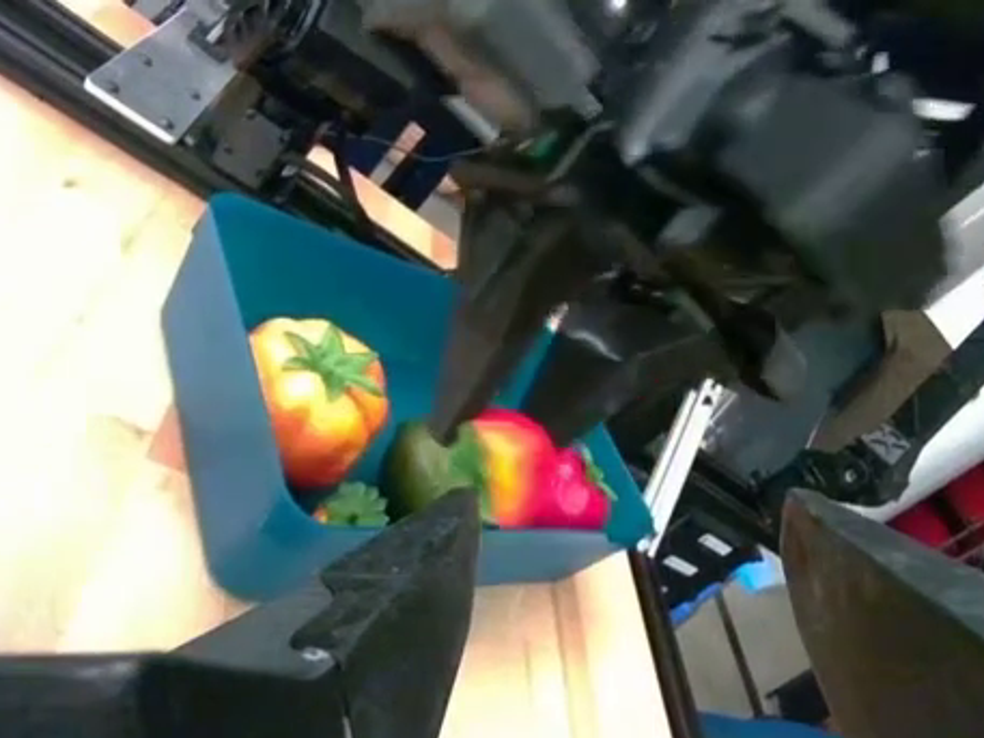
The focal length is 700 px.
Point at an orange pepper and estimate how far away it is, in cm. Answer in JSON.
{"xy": [317, 396], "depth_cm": 29.2}
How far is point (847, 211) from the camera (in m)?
0.157
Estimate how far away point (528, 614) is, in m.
0.399
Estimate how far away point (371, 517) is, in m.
0.317
